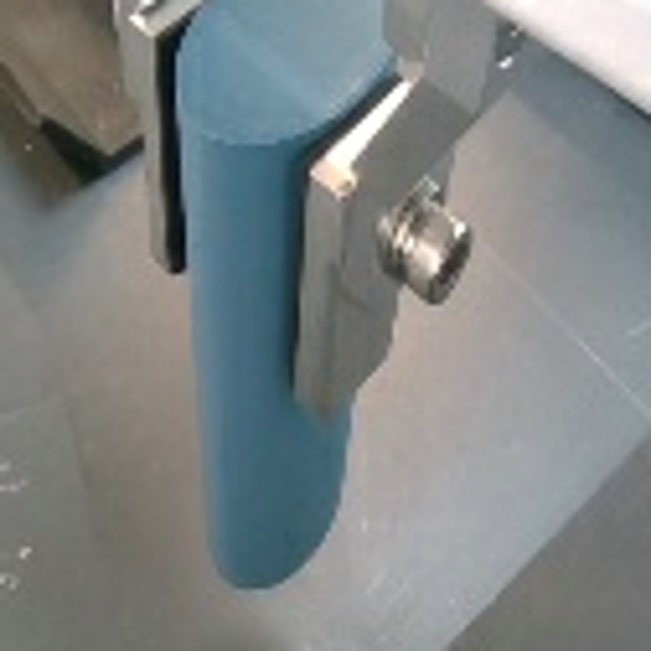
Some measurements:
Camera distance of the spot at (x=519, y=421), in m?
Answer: 0.301 metres
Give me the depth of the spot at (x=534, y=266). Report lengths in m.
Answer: 0.338 metres
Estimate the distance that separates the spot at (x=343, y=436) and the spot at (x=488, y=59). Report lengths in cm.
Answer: 8.7 centimetres
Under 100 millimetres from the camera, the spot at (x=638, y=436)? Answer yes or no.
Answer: No
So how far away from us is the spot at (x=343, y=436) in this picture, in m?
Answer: 0.173 metres
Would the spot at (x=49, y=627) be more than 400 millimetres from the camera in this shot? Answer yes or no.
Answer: No
